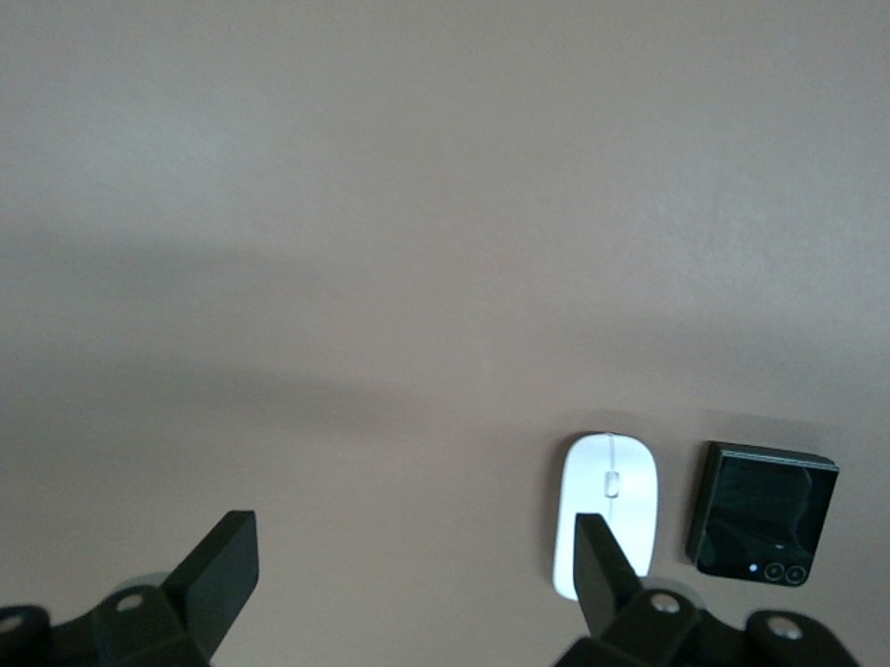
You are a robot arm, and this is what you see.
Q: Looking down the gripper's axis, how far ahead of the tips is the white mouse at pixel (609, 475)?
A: approximately 150 mm
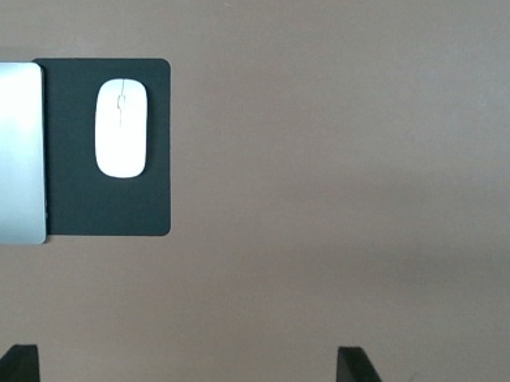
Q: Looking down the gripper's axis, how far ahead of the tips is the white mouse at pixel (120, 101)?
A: approximately 421 mm
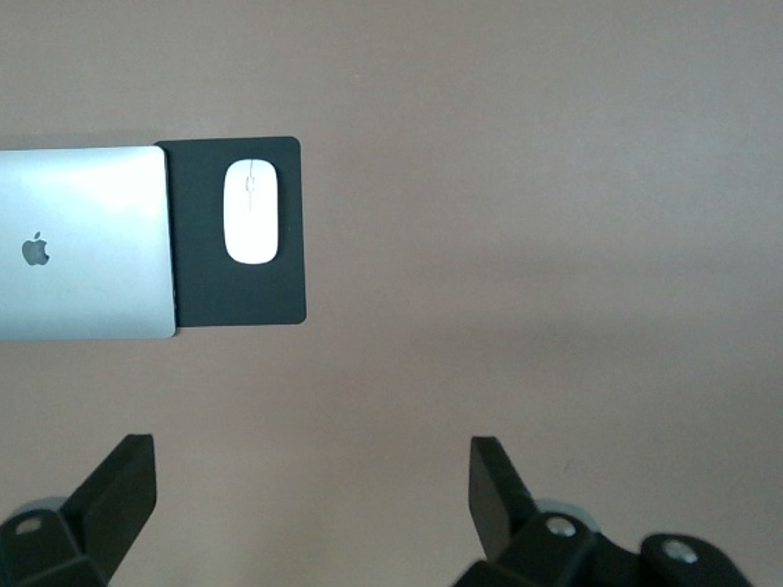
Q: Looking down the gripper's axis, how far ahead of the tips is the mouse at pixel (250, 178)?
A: approximately 422 mm
